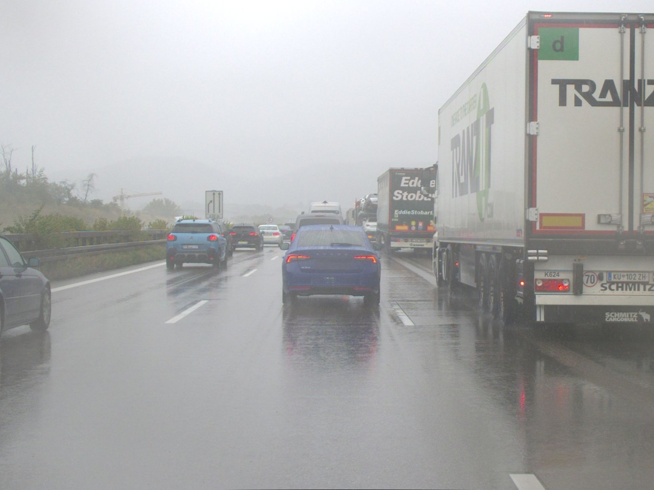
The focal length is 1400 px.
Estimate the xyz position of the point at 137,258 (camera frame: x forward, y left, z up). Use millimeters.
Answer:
(45864, 6213, -445)

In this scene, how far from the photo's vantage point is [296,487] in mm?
8094

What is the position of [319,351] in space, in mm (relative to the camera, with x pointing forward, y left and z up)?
(24048, 124, -1824)

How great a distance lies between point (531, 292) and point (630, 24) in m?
3.44

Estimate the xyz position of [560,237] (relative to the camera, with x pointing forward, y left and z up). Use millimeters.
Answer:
(16915, -2821, 96)

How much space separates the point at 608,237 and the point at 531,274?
1028 millimetres

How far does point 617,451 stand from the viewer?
16.9m

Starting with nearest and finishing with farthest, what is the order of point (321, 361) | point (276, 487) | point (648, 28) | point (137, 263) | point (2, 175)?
1. point (276, 487)
2. point (2, 175)
3. point (648, 28)
4. point (321, 361)
5. point (137, 263)

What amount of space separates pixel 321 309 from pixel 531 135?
7.95m

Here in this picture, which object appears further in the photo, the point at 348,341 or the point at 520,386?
the point at 348,341

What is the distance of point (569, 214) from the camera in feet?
55.4

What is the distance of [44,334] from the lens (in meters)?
18.8

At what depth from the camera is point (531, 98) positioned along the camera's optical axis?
665 inches

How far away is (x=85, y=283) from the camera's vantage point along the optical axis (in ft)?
108

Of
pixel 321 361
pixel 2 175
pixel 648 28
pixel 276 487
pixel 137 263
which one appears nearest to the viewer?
pixel 276 487

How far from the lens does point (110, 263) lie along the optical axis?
41845mm

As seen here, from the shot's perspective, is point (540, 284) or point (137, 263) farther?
point (137, 263)

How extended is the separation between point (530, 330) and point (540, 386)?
26.9 inches

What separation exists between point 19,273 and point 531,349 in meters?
6.13

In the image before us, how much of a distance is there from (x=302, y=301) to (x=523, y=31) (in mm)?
8298

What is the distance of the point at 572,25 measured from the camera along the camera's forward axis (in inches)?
665

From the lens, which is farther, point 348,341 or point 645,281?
point 348,341

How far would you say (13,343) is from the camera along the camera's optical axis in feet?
50.6
